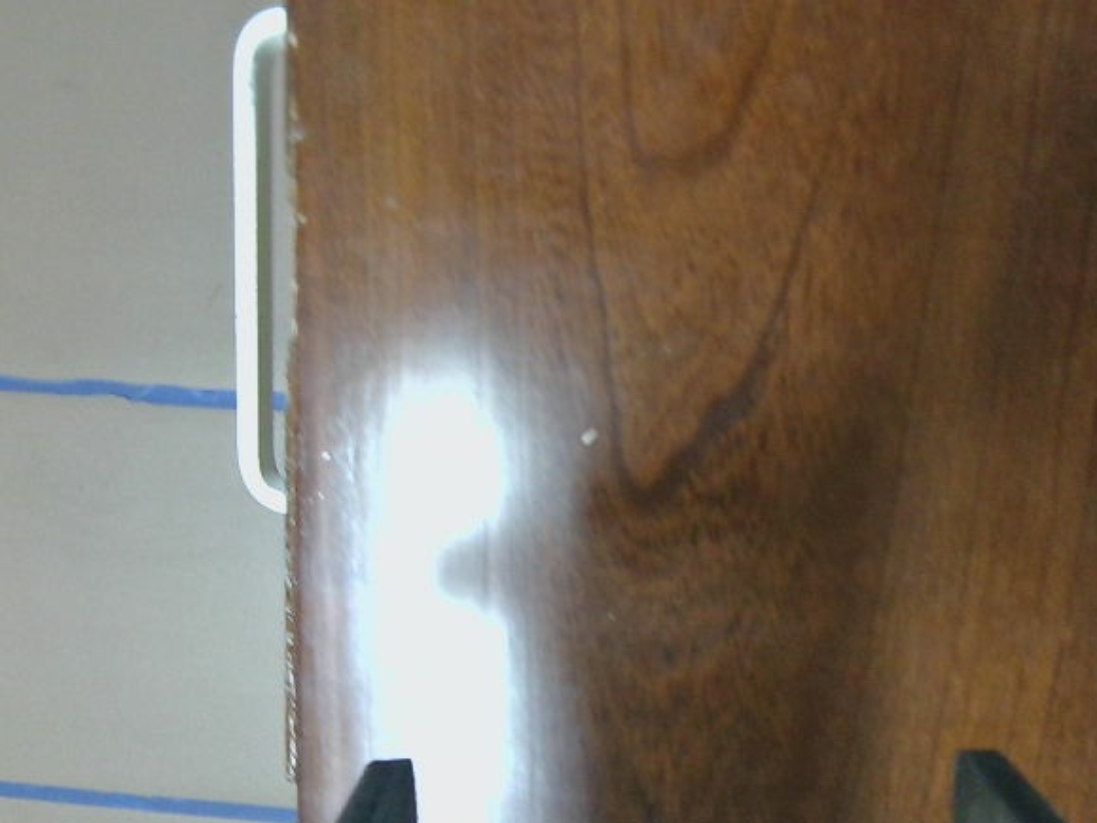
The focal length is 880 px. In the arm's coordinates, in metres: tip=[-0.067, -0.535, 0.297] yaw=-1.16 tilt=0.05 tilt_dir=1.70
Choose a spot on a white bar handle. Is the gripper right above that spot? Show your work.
White bar handle: at (262, 38)
Where the gripper would land: (672, 625)
Offset right in the image ≈ -0.131 m
Offset up in the image ≈ 0.183 m
Image right, in the arm's axes = (cos(yaw), sin(yaw)) = (cos(-1.16), sin(-1.16)) = (0.399, -0.917)
Image up, in the arm's axes = (-sin(yaw), cos(yaw)) = (0.917, 0.399)
Move = offset right × image right + offset up × image up = -0.131 × (0.399, -0.917) + 0.183 × (0.917, 0.399) = (0.116, 0.193) m
Target = tip + move = (-0.067, -0.535) + (0.116, 0.193) = (0.049, -0.342) m
Distance to move = √(0.116² + 0.193²) = 0.225 m
Lined up (within 0.02 m)? 0.225 ≥ 0.02, so no
